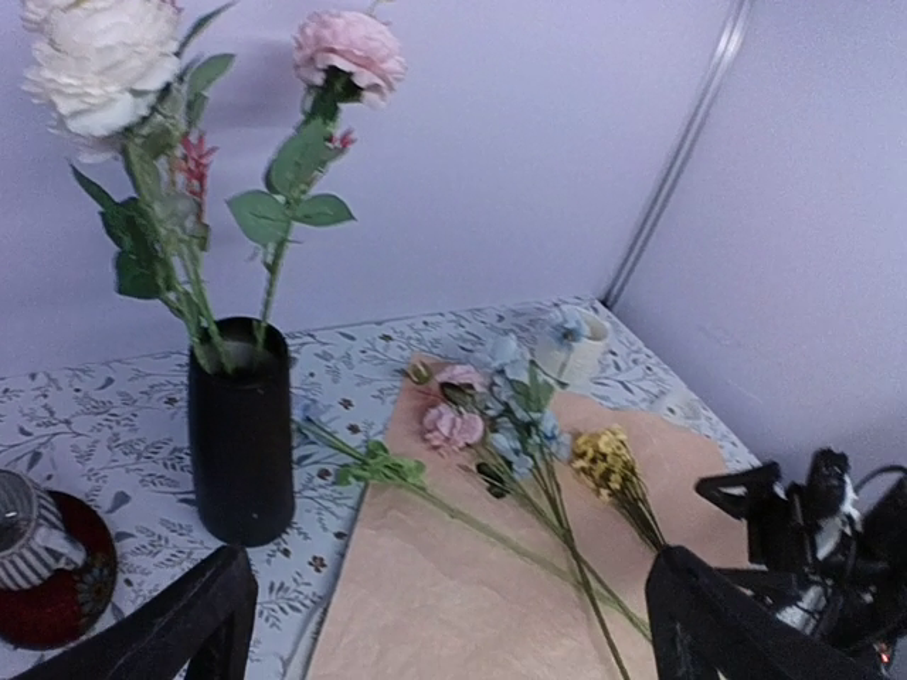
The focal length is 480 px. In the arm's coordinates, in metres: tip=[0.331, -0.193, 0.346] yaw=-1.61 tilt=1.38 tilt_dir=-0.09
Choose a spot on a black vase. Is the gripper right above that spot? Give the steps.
Black vase: pixel (241, 435)
Spot straight below the gripper: below the picture
Gap right in the picture: about -0.096 m
Gap up in the picture: about 0.156 m
Picture right, in the arm's axes = (cos(yaw), sin(yaw)) = (cos(-1.61), sin(-1.61)) = (-0.039, -0.999)
Picture up, in the arm's axes = (-sin(yaw), cos(yaw)) = (0.999, -0.039)
Move = gap right * picture right + gap up * picture up = -0.096 * (-0.039, -0.999) + 0.156 * (0.999, -0.039) = (0.160, 0.090) m
Target = tip + move = (0.331, -0.193) + (0.160, 0.090) = (0.491, -0.103) m
Length of the move = sqrt(0.160^2 + 0.090^2) = 0.184 m
Lined up (within 0.02 m)? 0.184 >= 0.02, so no
